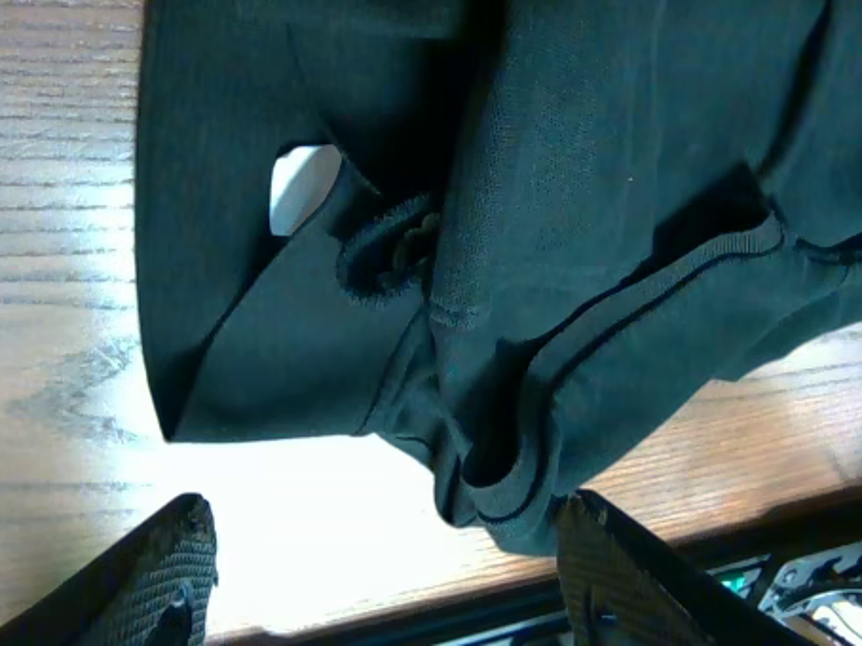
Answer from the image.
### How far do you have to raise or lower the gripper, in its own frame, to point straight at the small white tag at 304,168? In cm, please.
up by 2.7 centimetres

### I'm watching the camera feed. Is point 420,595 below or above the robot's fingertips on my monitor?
below

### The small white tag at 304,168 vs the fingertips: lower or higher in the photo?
higher

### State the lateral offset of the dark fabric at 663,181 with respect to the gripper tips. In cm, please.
right by 10.1 centimetres

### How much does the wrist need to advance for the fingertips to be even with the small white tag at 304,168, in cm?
11.6 centimetres

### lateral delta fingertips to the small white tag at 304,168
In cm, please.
left by 2.5 centimetres

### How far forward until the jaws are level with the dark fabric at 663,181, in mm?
152 millimetres

